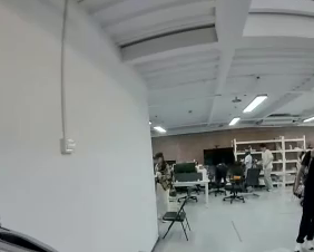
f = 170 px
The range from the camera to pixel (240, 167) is 522 centimetres.
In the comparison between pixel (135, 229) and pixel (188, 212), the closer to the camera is pixel (135, 229).
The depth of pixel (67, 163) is 94 centimetres.
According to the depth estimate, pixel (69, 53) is 115 centimetres from the camera.
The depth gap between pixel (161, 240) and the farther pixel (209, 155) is 290 centimetres.
